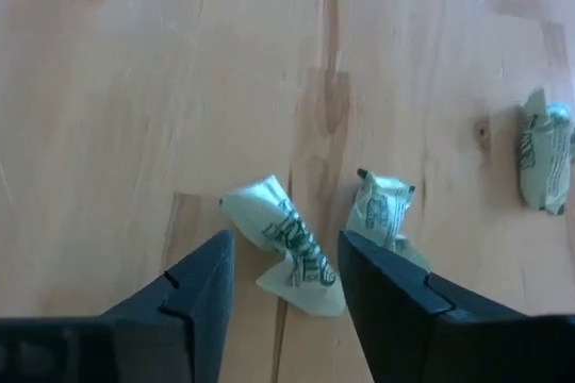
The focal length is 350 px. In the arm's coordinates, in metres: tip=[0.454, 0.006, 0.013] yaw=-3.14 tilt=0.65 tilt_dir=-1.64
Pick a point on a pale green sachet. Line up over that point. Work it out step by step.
Pale green sachet: at (301, 280)
Spot straight below the gripper: (292, 251)
Offset right in the image ≈ 0.004 m
Offset up in the image ≈ -0.009 m
Image right, in the arm's axes = (cos(yaw), sin(yaw)) = (cos(-3.14), sin(-3.14)) = (-1.000, -0.002)
Image up, in the arm's axes = (-sin(yaw), cos(yaw)) = (0.002, -1.000)
Move = offset right · image right + offset up · image up = 0.004 · (-1.000, -0.002) + (-0.009) · (0.002, -1.000) = (-0.004, 0.009) m
New position = tip + move = (0.454, 0.006) + (-0.004, 0.009) = (0.450, 0.015) m
Length of the move = √((-0.004)² + 0.009²) = 0.010 m
Lined up before moving (within 0.02 m)? 0.010 < 0.02, so yes
